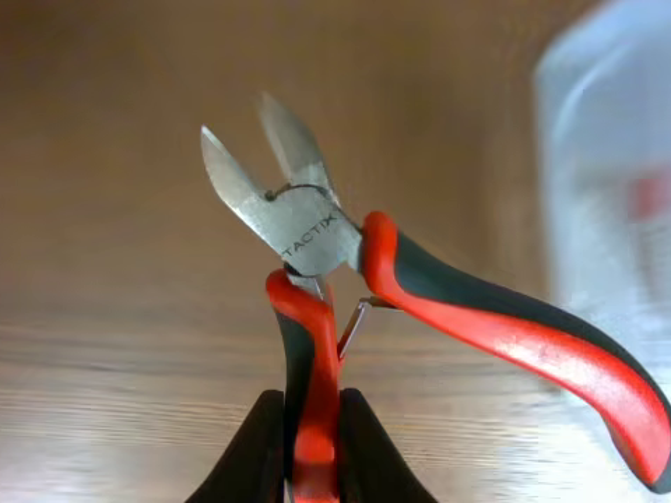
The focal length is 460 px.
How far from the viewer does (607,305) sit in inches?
8.24

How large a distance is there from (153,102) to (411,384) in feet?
0.562

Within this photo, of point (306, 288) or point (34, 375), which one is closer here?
point (306, 288)

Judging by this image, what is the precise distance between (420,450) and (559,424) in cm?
6.7

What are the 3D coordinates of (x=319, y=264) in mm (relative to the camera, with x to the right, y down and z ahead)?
(-3, 2, 82)

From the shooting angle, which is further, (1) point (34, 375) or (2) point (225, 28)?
(1) point (34, 375)

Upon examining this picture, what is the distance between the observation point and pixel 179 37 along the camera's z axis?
188 mm

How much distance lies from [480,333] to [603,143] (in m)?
0.158

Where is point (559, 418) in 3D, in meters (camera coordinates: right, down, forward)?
(0.106, 0.079, 0.217)

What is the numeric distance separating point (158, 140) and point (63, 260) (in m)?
0.071

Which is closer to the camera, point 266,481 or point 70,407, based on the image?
point 266,481

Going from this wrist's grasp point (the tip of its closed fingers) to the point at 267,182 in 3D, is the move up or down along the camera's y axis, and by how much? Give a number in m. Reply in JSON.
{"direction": "up", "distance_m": 0.064}

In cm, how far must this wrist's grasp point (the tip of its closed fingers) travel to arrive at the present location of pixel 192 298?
12.6

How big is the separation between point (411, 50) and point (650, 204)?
0.407ft

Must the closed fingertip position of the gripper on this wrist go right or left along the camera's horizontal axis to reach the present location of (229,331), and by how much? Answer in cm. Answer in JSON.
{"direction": "left", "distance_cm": 4.4}

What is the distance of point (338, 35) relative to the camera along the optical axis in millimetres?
189

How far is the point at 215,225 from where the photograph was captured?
200 mm

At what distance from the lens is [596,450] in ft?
0.722

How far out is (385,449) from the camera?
67 mm

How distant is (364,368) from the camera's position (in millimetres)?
211

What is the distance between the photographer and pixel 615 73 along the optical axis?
19.4 cm

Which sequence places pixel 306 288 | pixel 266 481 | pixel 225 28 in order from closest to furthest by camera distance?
pixel 266 481 < pixel 306 288 < pixel 225 28

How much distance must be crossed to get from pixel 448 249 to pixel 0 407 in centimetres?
22.6

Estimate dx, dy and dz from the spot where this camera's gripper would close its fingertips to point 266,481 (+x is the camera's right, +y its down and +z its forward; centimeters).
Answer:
(-0.5, -0.2, -3.2)

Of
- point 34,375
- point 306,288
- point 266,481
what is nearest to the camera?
point 266,481

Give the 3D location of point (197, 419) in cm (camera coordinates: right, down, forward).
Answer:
(-6.6, 8.1, 21.4)

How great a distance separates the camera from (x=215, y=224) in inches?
7.87
